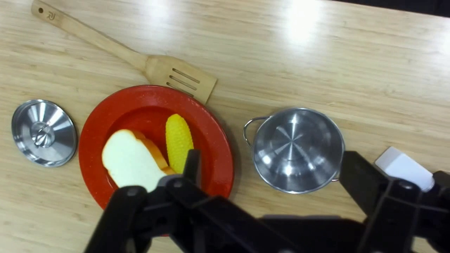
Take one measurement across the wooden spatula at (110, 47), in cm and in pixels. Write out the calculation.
Actual size ≈ 29.2 cm
Edges: (35, 16), (212, 91)
Size in the image = √((212 - 35)² + (91 - 16)²) = 192 px
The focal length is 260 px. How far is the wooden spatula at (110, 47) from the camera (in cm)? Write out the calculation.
Depth = focal length · actual size / size in the image = 260 · 29.2 / 192 = 39.5 cm
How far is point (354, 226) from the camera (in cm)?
9.2
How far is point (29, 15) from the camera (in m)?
0.39
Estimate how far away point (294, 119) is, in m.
0.36
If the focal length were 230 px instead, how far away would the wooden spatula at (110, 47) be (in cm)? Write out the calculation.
Depth = focal length · actual size / size in the image = 230 · 29.2 / 192 = 35.0 cm
